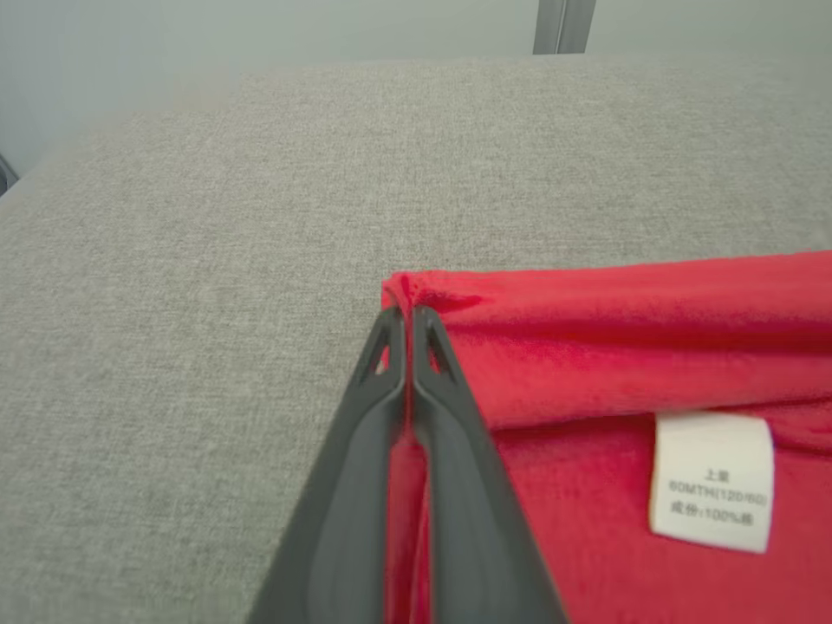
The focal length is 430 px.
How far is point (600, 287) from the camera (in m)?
0.132
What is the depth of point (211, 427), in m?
0.128
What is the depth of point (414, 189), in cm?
19.3
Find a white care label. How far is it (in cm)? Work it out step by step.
Location: (712, 456)
Endpoints: (708, 544), (718, 413)
Apparent span = sqrt((718 - 708)**2 + (544 - 413)**2) = 131 px
True span ~ 3.3 cm
Depth = focal length * true span / apparent span = 430 * 3.3 / 131 = 10.8 cm
